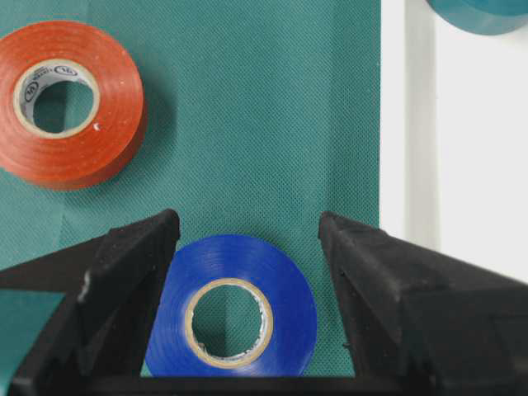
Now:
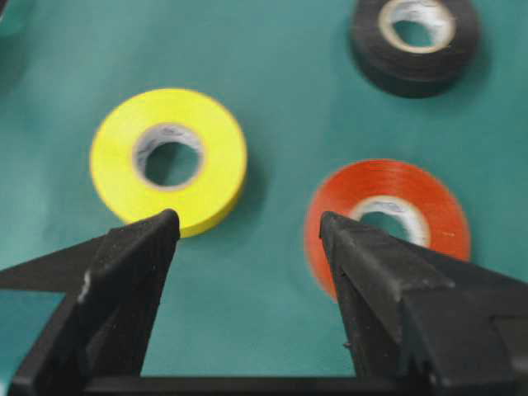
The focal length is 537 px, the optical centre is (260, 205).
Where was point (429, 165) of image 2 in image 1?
[108, 20]
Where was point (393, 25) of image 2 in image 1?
out of view
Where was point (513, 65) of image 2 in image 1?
out of view
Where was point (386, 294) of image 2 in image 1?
on the gripper
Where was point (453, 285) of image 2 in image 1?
on the gripper
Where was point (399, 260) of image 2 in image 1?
on the gripper
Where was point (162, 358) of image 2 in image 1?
out of view
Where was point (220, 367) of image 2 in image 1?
out of view
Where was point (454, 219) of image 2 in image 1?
[126, 66]
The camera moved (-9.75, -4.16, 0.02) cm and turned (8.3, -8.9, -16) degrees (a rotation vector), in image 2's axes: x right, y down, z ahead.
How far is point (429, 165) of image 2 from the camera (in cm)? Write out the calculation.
Same point in image 1: (108, 20)
Lens distortion: small
With the camera's turn undone = (108, 20) rotated by (-8.3, 8.9, 16) degrees = (241, 85)
Parallax in x = 241 − 429 = -188 px
Pixels from centre = 241 − 260 = -19 px
Depth = (focal length × move right − pixels from centre × move ahead) ÷ parallax = (537 × (-9.75) − (-19) × 0.02) ÷ (-188) = (-5235.75 − (-0.38)) ÷ (-188) = -5235.37 ÷ (-188) = 27.8 cm
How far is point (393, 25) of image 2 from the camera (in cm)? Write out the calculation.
Same point in image 1: out of view, so can't triangulate
Depth ≈ 30.2 cm
